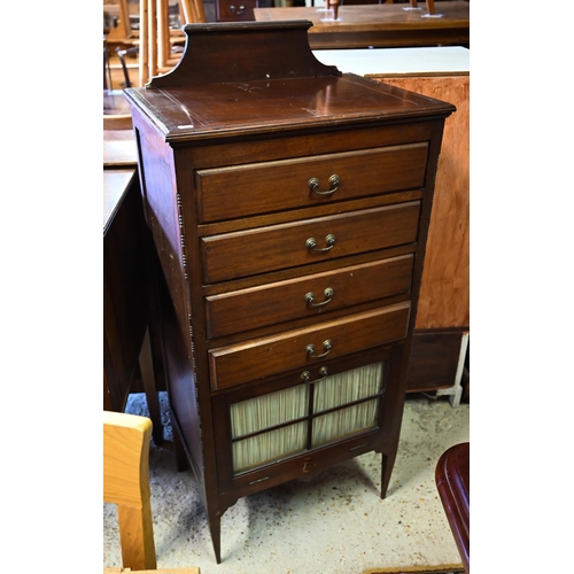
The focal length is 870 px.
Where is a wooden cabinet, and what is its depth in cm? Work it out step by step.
Position in the image: (282, 255)
Opposite edges: (218, 558), (278, 25)
Span in the image = sqrt((278 - 218)**2 + (558 - 25)**2) = 536 px
True span ~ 106.1 cm
Depth = focal length * true span / span in the image = 870 * 106.1 / 536 = 172.2 cm
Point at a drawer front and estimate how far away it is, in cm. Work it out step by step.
Position in the image: (299, 175)
Opposite edges: (198, 198), (425, 163)
Span in the image = sqrt((425 - 198)**2 + (198 - 163)**2) = 230 px
True span ~ 42.6 cm
Depth = focal length * true span / span in the image = 870 * 42.6 / 230 = 161.1 cm
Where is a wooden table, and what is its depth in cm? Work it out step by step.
Position in the image: (126, 296)
Opposite edges: (119, 170), (156, 443)
Span in the image = sqrt((156 - 119)**2 + (443 - 170)**2) = 275 px
True span ~ 60.2 cm
Depth = focal length * true span / span in the image = 870 * 60.2 / 275 = 190.5 cm
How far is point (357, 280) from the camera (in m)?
1.774
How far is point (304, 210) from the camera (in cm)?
165.2
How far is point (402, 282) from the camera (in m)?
1.834
